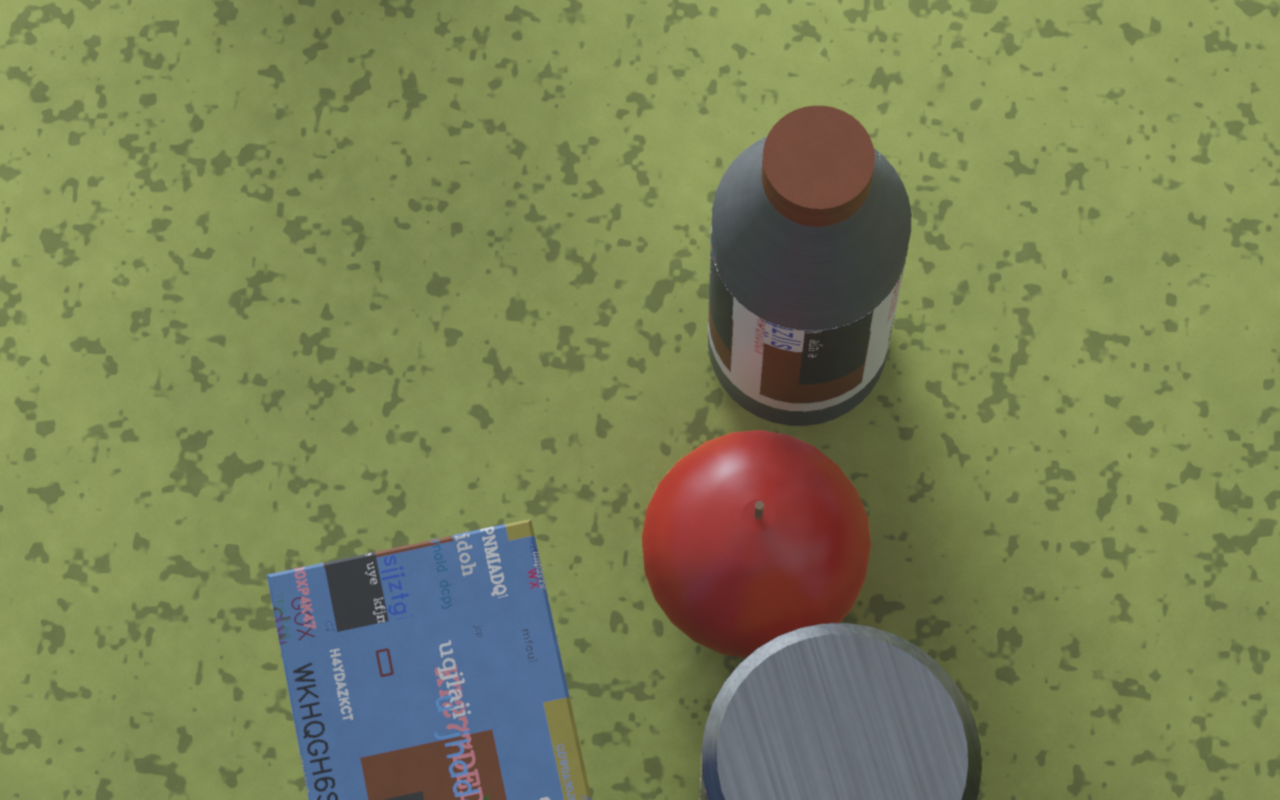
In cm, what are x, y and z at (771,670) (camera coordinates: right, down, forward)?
(3.5, 7.2, 81.7)

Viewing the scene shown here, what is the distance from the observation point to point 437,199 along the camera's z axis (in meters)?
0.979

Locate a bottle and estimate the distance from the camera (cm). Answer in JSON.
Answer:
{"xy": [806, 268], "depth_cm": 84.5}

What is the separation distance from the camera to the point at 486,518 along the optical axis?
0.945 m

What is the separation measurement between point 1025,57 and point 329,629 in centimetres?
43.4

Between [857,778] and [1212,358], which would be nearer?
[857,778]

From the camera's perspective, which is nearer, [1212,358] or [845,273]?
[845,273]

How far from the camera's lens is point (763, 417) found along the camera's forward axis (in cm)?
95.3

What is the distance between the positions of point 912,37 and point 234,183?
223 millimetres

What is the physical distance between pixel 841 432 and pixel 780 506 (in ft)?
0.255

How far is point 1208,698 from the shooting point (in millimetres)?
925

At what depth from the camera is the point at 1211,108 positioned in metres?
0.986

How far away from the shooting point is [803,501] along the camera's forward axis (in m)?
0.883

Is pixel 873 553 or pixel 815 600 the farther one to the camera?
pixel 873 553

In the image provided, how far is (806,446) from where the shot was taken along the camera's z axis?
0.902 metres

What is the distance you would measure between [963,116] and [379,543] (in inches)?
9.11

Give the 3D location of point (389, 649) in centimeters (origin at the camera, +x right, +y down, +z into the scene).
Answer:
(-5.1, 5.1, 63.3)

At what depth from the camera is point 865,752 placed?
80.9cm
